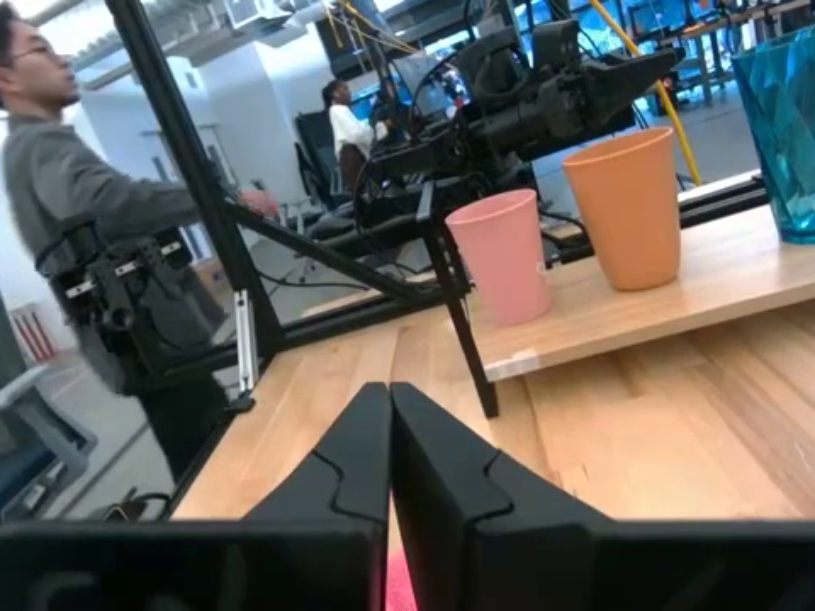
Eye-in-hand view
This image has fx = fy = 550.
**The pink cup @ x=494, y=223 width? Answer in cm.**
6.5 cm

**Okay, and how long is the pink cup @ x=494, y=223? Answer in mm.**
123 mm

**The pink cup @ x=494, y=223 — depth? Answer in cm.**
46.5 cm

